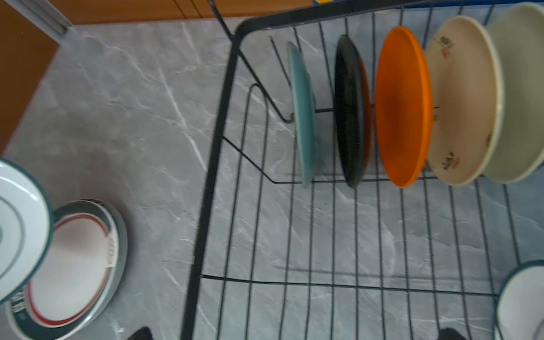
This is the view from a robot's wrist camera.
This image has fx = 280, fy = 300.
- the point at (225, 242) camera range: 38.1 cm
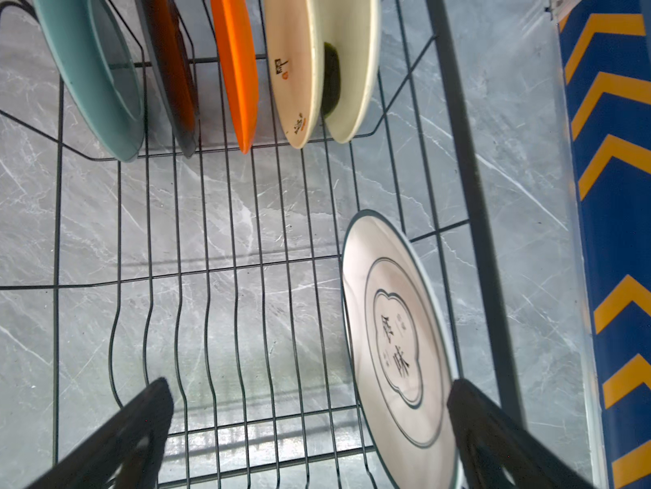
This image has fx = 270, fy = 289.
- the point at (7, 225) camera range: 26.8 cm
